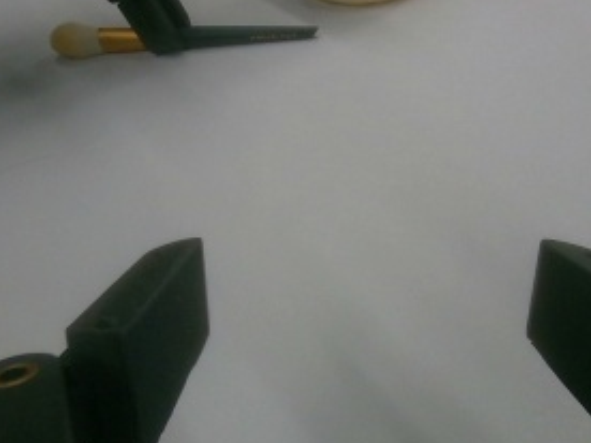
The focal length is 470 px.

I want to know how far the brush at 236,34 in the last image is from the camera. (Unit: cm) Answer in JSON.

{"estimate_cm": 31.5}

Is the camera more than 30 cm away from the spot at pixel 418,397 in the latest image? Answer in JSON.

{"estimate": false}

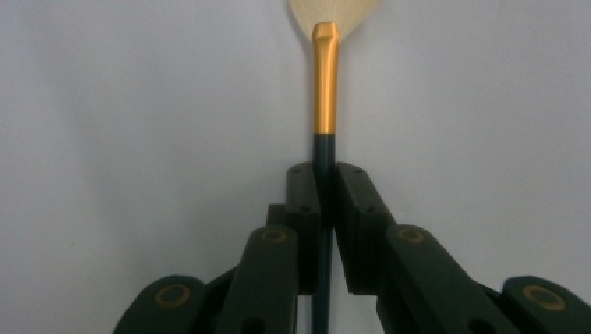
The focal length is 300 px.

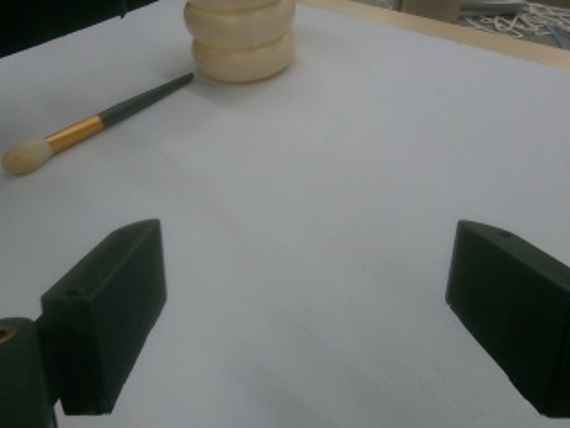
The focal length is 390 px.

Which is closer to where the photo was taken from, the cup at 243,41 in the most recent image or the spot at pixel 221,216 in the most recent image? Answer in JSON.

{"estimate": "spot at pixel 221,216 in the most recent image"}

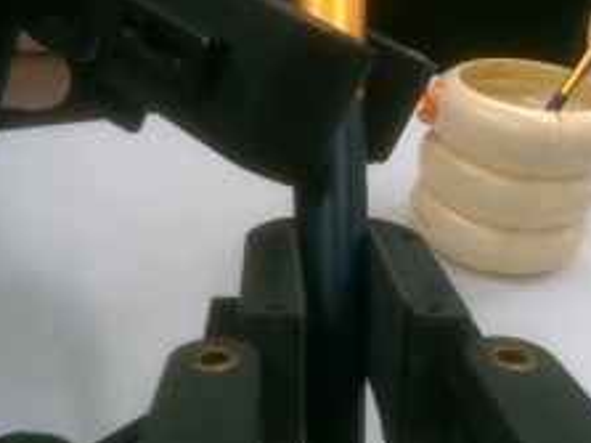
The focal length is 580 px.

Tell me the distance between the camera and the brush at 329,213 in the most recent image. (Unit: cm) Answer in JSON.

{"estimate_cm": 8.5}

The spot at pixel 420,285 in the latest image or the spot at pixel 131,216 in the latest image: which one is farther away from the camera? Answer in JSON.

{"estimate": "spot at pixel 131,216 in the latest image"}

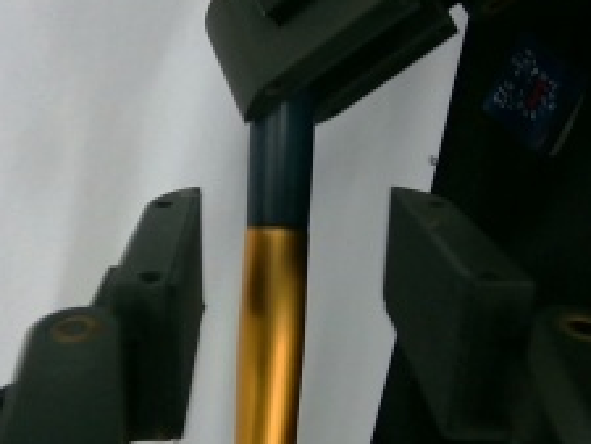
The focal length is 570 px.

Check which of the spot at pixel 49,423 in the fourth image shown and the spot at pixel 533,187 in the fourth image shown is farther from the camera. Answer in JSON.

{"estimate": "spot at pixel 533,187 in the fourth image shown"}

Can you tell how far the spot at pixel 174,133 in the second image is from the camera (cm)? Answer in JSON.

{"estimate_cm": 11.0}

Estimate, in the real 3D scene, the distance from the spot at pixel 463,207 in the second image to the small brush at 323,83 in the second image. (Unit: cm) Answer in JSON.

{"estimate_cm": 7.1}

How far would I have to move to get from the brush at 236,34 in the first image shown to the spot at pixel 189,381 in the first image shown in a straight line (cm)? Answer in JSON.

{"estimate_cm": 23.2}

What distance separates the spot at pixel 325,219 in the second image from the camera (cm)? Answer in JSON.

{"estimate_cm": 9.4}

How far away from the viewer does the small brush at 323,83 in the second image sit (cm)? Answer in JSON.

{"estimate_cm": 9.5}

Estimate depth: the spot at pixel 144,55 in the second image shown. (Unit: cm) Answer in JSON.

{"estimate_cm": 10.7}

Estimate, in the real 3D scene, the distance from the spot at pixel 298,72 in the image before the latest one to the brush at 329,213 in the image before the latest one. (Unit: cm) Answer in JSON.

{"estimate_cm": 2.4}

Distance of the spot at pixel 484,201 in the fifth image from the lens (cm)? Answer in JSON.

{"estimate_cm": 21.8}

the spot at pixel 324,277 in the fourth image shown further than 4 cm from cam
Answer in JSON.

{"estimate": true}

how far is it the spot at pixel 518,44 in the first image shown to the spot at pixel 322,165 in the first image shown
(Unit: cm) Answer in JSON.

{"estimate_cm": 15.9}

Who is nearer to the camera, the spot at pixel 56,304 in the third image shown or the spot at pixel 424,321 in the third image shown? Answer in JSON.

{"estimate": "spot at pixel 56,304 in the third image shown"}

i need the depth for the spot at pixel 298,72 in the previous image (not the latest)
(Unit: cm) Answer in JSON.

{"estimate_cm": 6.8}

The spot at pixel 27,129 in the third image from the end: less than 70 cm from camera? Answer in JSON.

{"estimate": true}

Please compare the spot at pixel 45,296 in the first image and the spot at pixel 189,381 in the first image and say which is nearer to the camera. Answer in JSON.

{"estimate": "spot at pixel 189,381 in the first image"}

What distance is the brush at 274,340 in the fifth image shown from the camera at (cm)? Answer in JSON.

{"estimate_cm": 9.5}

